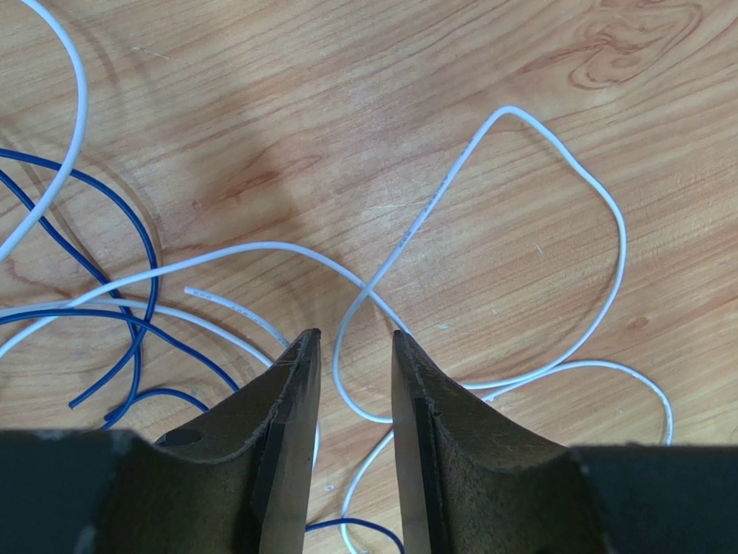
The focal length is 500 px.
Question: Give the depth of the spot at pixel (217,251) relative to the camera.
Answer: 14.3 cm

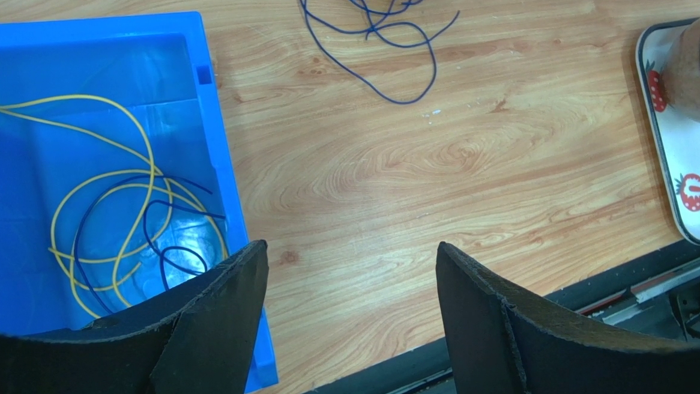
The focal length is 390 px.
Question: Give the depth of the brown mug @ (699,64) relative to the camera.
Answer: 39.3 cm

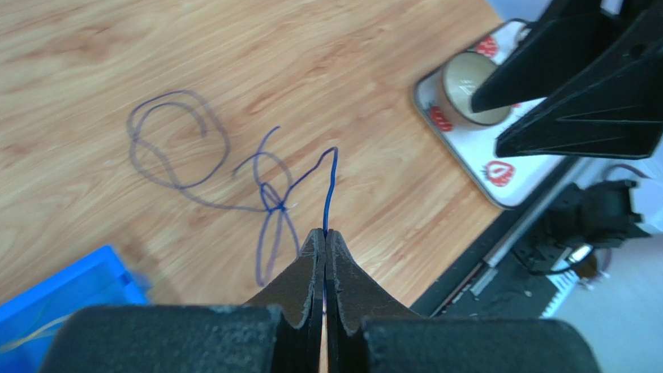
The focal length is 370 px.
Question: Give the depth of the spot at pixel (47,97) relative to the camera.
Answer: 45.7 cm

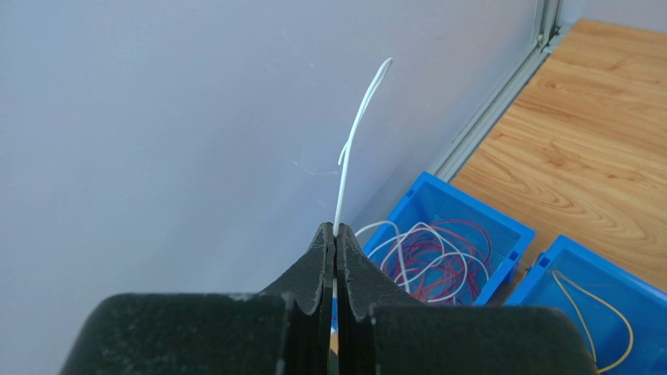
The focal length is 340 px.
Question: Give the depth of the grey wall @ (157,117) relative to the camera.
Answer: 25.4 cm

